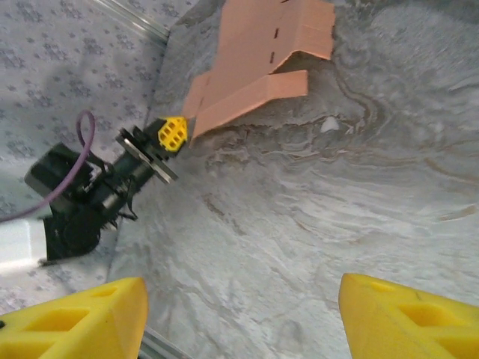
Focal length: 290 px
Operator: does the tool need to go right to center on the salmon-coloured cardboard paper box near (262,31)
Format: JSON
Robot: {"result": true}
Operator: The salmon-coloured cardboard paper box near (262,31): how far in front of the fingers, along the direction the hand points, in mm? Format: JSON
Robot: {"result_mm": 391}
